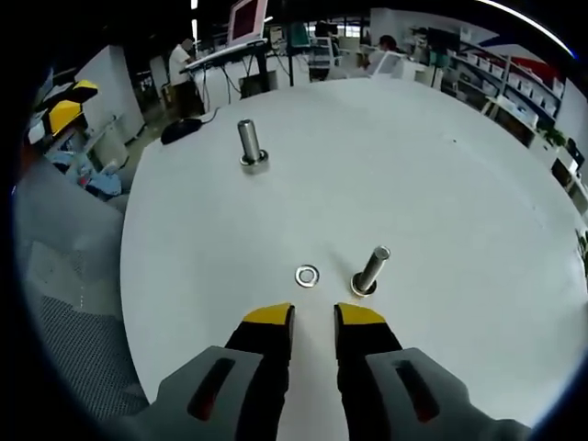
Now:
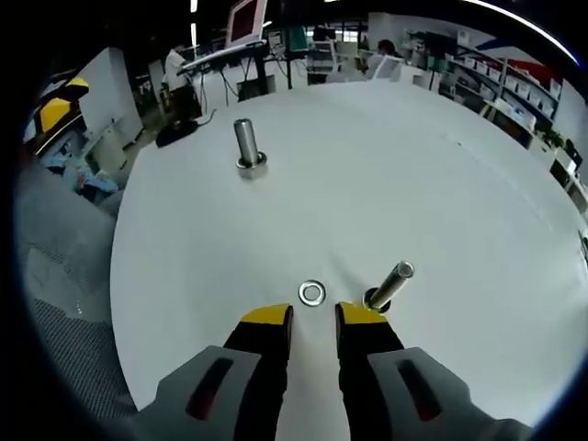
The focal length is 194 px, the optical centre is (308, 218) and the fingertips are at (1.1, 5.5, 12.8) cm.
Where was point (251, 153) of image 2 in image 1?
[253, 152]
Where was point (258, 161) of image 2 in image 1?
[260, 158]
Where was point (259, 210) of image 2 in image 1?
[261, 204]
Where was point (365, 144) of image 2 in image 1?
[362, 143]
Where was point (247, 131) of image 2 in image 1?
[250, 131]
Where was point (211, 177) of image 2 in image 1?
[216, 174]
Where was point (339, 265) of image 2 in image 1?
[334, 255]
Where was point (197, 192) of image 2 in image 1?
[203, 188]
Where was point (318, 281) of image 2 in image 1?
[313, 266]
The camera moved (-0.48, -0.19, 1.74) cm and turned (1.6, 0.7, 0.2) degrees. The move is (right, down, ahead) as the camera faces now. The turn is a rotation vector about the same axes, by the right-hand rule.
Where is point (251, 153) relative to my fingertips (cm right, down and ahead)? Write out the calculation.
Same point in image 1: (253, 152)
Lens distortion: small
Without the rotation = (253, 152) rotated by (-1.6, -0.7, -0.2) degrees = (251, 158)
Parallax in y = 158 - 153 = 5 px, too small to triangulate
Depth by eye: about 19.7 cm
Right of the camera: about -6.2 cm
Down from the camera: about -7.1 cm
From the fingertips = (right, down, depth) - fingertips = (-6.2, -7.1, 19.7) - (1.1, 5.5, 12.8) = (-7.3, -12.6, 6.9) cm
Between the fingers? no
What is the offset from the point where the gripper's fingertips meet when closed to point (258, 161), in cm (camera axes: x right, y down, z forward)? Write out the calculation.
Same point in image 1: (260, 158)
Lens distortion: small
Without the rotation = (260, 158) rotated by (-1.6, -0.7, -0.2) degrees = (258, 164)
Parallax in y = 164 - 161 = 3 px, too small to triangulate
Depth by eye: about 20.6 cm
Right of the camera: about -5.5 cm
Down from the camera: about -6.5 cm
From the fingertips = (right, down, depth) - fingertips = (-5.5, -6.5, 20.6) - (1.1, 5.5, 12.8) = (-6.6, -12.0, 7.8) cm
Between the fingers? no
